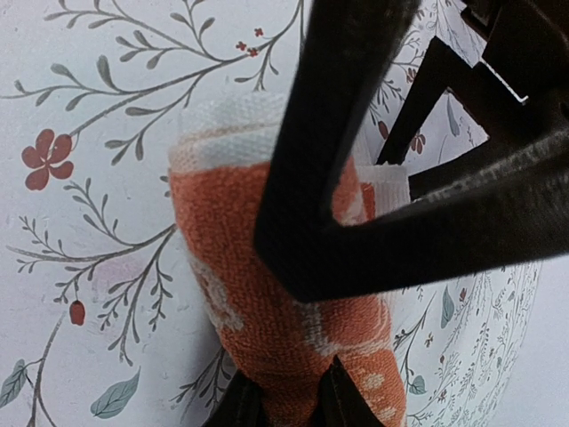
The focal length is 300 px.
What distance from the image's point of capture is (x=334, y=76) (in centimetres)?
3.7

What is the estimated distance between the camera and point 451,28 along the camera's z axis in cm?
18.1

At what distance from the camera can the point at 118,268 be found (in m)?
0.084

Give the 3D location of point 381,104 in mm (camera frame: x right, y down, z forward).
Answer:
(48, -53, 139)

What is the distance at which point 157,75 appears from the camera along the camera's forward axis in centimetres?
8.6

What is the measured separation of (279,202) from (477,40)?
28.5 centimetres

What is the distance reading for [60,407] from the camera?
2.78 inches

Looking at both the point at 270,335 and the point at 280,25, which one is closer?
the point at 270,335

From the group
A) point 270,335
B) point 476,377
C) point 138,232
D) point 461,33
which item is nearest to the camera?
point 270,335

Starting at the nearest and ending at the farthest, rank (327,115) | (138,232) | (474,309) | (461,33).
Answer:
(327,115) < (138,232) < (461,33) < (474,309)

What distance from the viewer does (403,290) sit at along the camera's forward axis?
6.13 inches

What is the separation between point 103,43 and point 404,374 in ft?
0.750

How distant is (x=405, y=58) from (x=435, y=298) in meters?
0.149

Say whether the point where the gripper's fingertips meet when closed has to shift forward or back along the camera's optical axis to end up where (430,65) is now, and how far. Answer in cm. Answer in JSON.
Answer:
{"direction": "forward", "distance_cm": 1.9}

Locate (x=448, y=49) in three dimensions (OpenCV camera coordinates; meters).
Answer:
(0.072, -0.071, 0.107)

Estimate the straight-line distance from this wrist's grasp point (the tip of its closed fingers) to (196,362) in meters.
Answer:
0.034

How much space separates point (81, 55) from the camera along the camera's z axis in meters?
0.072

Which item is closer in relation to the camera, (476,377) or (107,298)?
(107,298)

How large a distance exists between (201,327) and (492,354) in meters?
0.339

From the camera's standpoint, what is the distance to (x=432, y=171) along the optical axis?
0.122 meters

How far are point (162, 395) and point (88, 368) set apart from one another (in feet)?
0.095

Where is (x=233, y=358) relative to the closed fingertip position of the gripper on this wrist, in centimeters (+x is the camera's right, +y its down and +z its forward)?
(-1.6, -1.2, -1.8)

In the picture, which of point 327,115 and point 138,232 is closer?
point 327,115

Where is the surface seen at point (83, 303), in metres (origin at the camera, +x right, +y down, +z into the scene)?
(-0.064, 0.029, 0.078)

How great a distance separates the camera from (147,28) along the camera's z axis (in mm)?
82

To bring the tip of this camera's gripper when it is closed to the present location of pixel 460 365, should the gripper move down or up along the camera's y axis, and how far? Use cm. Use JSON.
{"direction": "down", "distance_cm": 8.5}
